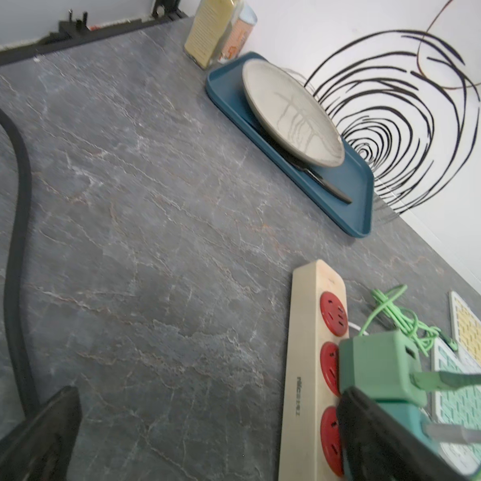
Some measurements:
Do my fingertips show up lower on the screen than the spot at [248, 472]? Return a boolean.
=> false
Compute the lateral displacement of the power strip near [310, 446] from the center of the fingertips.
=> right 63 millimetres
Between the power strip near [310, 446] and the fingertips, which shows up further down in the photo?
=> the power strip near [310, 446]
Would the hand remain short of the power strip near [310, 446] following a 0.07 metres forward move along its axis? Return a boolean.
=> false
